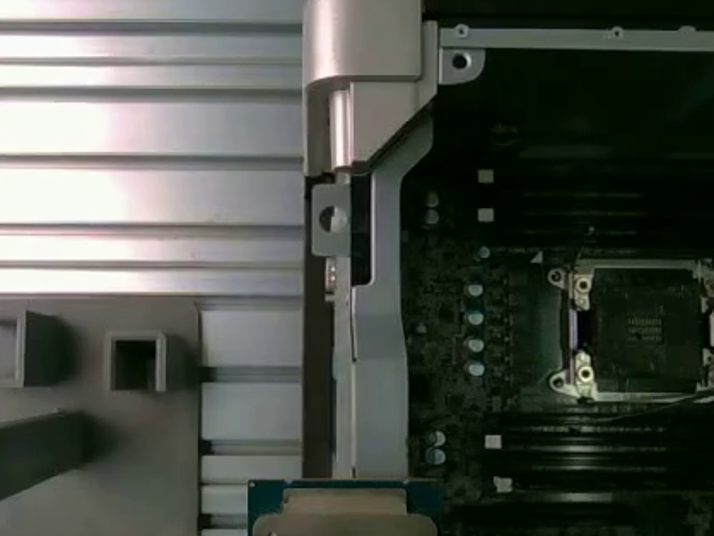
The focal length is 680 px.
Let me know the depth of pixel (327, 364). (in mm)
Roughly 353 millimetres
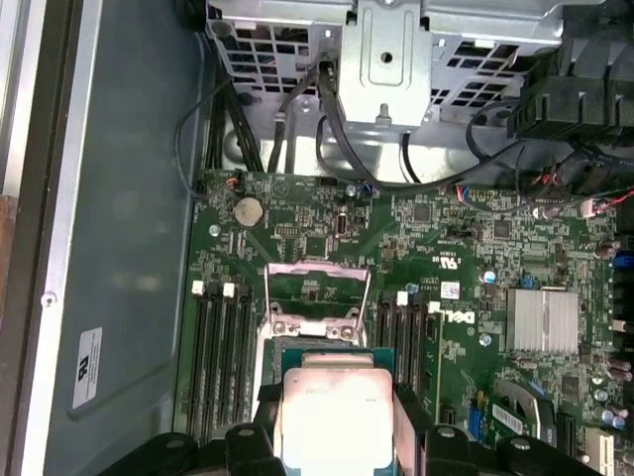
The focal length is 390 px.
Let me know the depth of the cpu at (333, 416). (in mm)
Roughly 149 millimetres
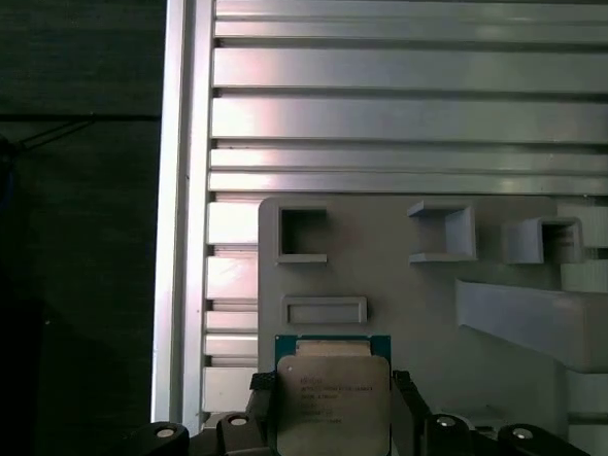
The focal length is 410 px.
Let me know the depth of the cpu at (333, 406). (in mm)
Roughly 151 millimetres
